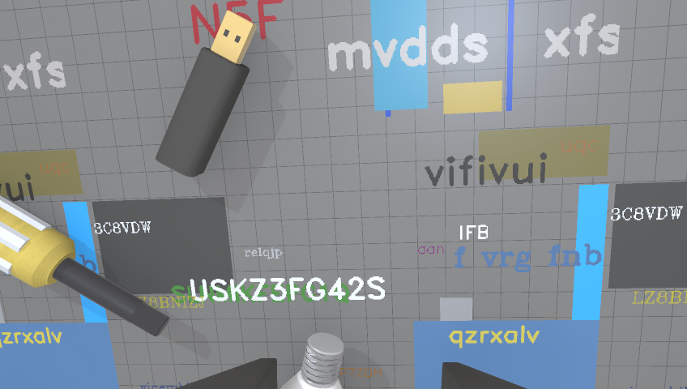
In this camera frame, the fingers aim at the plug once they move up.
For the jaws to point directly at the screwdriver, the camera frame direction is up.
The gap between the jaw tips and pixel [240, 203] is about 0.067 meters.
The lateral shift required before the jaws line up with the plug is 0.043 meters to the left.
Pixel [40, 25] lies roughly 0.147 meters from the fingertips.
